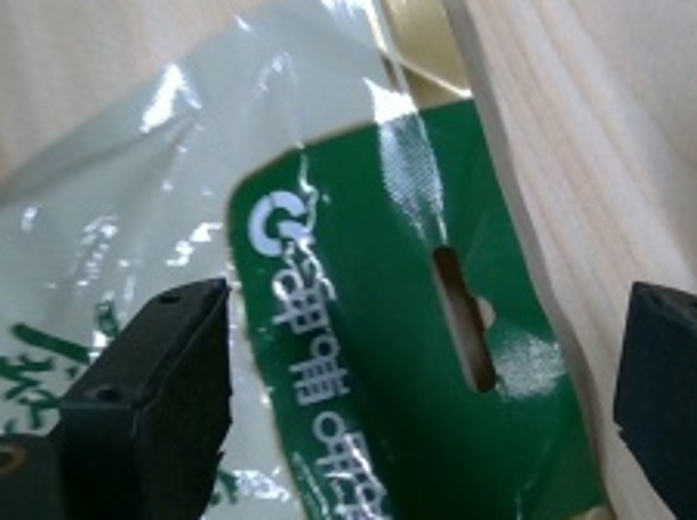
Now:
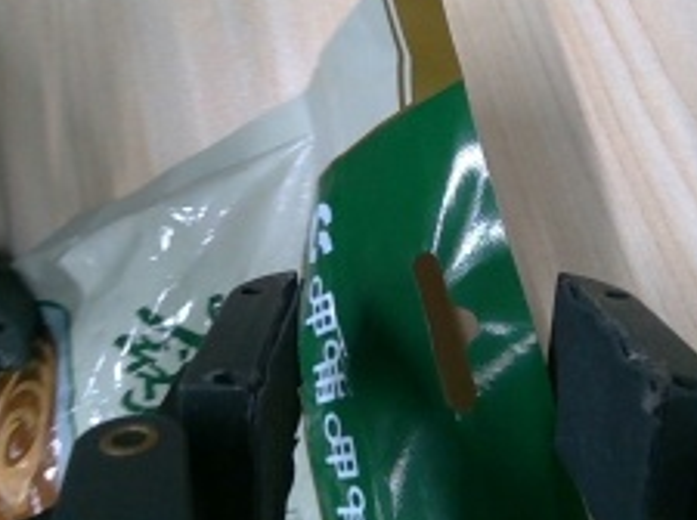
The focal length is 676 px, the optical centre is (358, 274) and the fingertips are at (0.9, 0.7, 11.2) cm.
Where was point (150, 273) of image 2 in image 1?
[11, 283]
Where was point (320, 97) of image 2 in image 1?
[221, 70]
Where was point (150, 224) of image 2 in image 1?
[3, 226]
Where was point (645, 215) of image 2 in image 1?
[570, 178]
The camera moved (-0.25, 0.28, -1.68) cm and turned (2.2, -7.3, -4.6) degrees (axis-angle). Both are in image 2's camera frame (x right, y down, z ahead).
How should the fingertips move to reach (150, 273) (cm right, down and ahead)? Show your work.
Same point in image 1: (11, 283)
Lens distortion: small
With the camera's turn undone = (11, 283) rotated by (-2.2, 7.3, 4.6) degrees = (113, 285)
Parallax in x = 113 - 150 = -37 px
Pixels from centre = 113 - 358 = -245 px
Depth = (focal length × move right - pixels from centre × move ahead) / parallax = (676 × (-0.25) - (-245) × (-1.68)) / (-37) = (-169 - 411.6) / (-37) = -580.6 / (-37) = 15.7 cm
Right of the camera = (x - centre x) × depth / focal length = (150 - 358) × 15.7 / 676 = -4.8 cm
Down from the camera = (y - centre y) × depth / focal length = (273 - 274) × 15.7 / 676 = 0.0 cm
Offset = (right, down, depth) - fingertips = (-4.8, 0.0, 15.7) - (0.9, 0.7, 11.2) = (-5.7, -0.7, 4.5) cm
If I closed now, would that point be between the fingertips? no
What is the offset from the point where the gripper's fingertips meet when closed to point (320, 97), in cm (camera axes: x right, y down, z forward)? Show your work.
Same point in image 1: (221, 70)
Lens distortion: small
With the camera's turn undone = (221, 70) rotated by (-2.2, 7.3, 4.6) degrees = (325, 94)
Parallax in x = 325 - 320 = 5 px, too small to triangulate
Depth by eye ≈ 14.3 cm
Right of the camera = (x - centre x) × depth / focal length = (320 - 358) × 14.3 / 676 = -0.8 cm
Down from the camera = (y - centre y) × depth / focal length = (97 - 274) × 14.3 / 676 = -3.7 cm
Offset = (right, down, depth) - fingertips = (-0.8, -3.7, 14.3) - (0.9, 0.7, 11.2) = (-1.7, -4.4, 3.1) cm
If I closed now, would that point be between the fingertips? no
